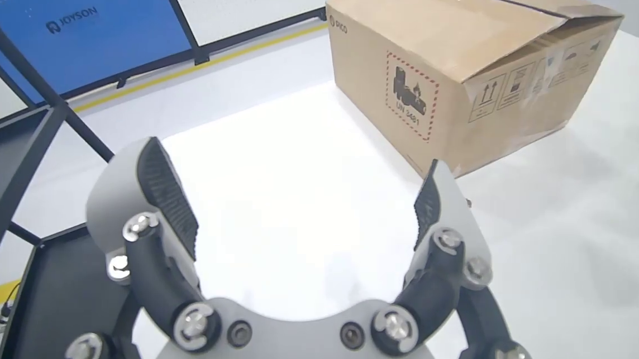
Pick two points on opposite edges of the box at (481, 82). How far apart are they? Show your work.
Actual size: about 36.4 cm
Edges: (330, 43), (577, 107)
Apparent size = sqrt((577 - 330)^2 + (107 - 43)^2) = 255 px
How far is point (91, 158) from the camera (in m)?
1.651
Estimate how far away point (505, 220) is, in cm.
29.8
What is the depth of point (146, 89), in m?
2.203
